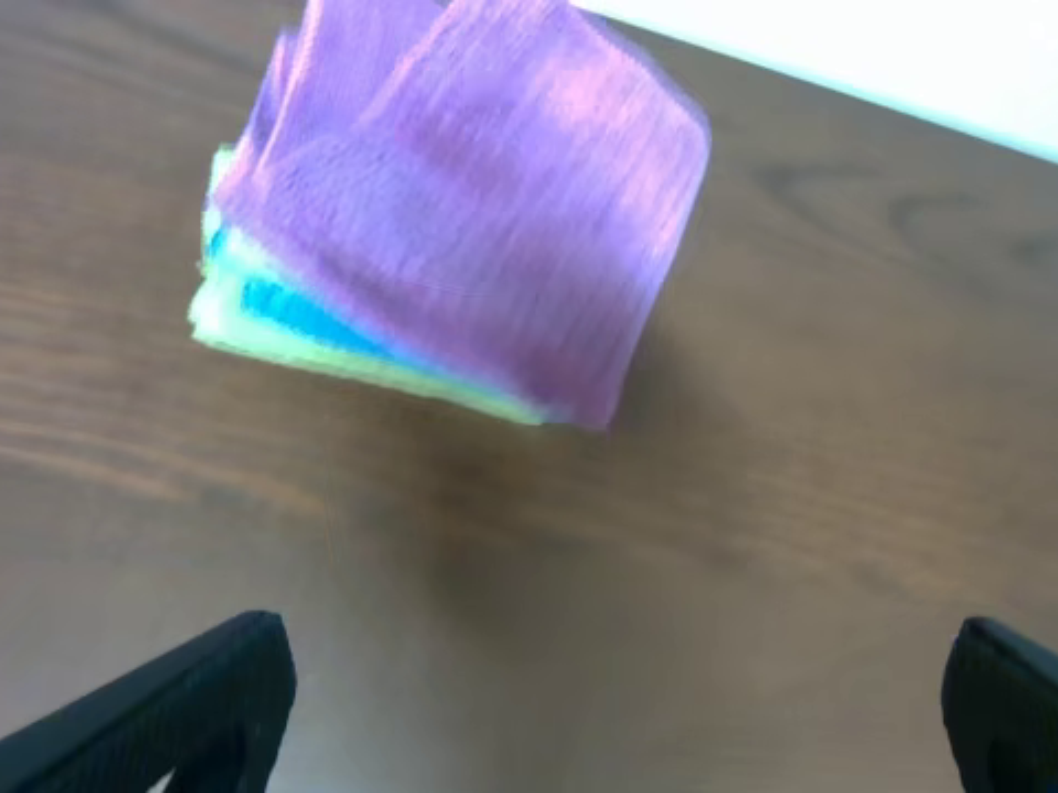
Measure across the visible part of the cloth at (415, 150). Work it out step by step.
Real size ≈ 15.6 cm
Endpoints: (263, 86), (671, 258)
Size in pixels = √((671 − 263)² + (258 − 86)²) = 443 px
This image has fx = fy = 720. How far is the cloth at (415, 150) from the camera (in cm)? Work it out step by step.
Distance = focal length × real size / size in pixels = 720 × 15.6 / 443 = 25.4 cm
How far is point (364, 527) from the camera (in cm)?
30.1
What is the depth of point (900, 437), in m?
0.405
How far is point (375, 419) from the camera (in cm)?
32.0
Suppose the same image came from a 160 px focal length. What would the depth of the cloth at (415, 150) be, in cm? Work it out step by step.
Distance = focal length × real size / size in pixels = 160 × 15.6 / 443 = 5.6 cm
